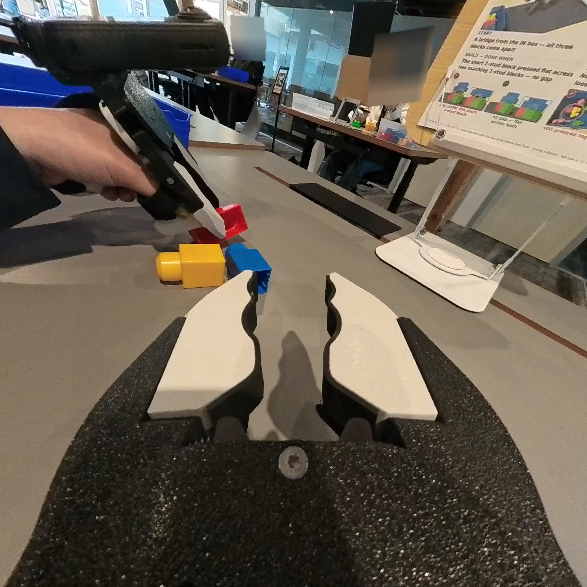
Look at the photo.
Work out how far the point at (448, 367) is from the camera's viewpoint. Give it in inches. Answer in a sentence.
The range from the camera to the point at (448, 367) is 2.9 inches.
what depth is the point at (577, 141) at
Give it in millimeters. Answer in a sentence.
The z-distance from the camera to the point at (577, 141) is 276 millimeters.
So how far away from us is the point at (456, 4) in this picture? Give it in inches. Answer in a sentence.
The camera sees the point at (456, 4) at a depth of 123.0 inches.
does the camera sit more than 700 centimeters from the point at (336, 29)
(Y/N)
N
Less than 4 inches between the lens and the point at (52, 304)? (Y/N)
N
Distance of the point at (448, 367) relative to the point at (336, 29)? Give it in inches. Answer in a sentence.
The actual distance between the point at (336, 29) and the point at (448, 367) is close to 214.5 inches.
